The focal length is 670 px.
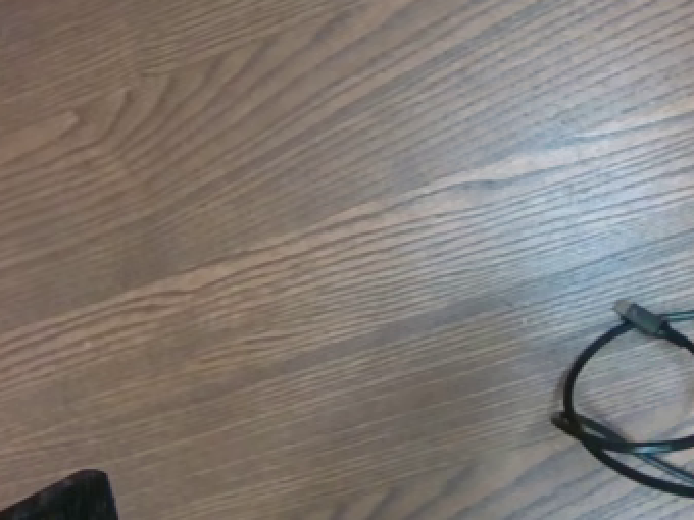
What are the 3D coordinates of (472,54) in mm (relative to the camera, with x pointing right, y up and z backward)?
(76, 123, -394)

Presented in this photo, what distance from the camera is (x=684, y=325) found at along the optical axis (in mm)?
352

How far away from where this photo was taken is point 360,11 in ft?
1.355

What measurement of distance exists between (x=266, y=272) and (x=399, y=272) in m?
0.082

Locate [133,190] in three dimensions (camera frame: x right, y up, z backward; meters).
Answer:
(-0.131, 0.043, -0.442)

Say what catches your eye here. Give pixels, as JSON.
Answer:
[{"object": "cable", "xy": [672, 408]}]

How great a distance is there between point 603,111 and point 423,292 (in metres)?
0.150

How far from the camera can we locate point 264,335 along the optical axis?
0.414 meters

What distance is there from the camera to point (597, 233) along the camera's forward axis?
368 mm

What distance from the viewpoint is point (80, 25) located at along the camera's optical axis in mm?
460

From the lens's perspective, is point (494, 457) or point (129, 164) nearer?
point (494, 457)

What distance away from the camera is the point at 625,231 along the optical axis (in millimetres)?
364

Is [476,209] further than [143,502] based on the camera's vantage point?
No

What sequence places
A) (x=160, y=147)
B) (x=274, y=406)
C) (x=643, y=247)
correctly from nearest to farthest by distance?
(x=643, y=247) < (x=274, y=406) < (x=160, y=147)

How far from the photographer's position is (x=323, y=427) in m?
0.401

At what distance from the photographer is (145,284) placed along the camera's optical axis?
436mm

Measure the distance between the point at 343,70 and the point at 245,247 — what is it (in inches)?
4.88

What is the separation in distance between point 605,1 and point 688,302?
0.184 meters
